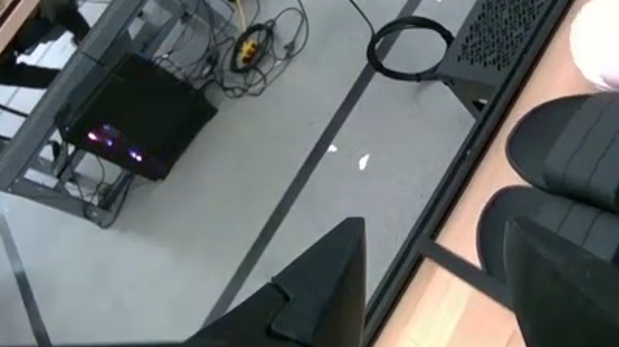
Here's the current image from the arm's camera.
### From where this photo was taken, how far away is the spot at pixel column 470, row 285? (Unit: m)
0.458 meters from the camera.

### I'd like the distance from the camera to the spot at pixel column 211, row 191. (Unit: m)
Its depth is about 2.376 meters.

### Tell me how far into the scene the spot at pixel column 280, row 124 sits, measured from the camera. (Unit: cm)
It's roughly 226.5 centimeters from the lens.

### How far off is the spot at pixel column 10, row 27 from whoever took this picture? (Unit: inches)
That's 88.3 inches.

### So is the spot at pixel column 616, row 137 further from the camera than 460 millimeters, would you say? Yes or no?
no

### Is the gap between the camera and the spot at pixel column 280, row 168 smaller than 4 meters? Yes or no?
yes

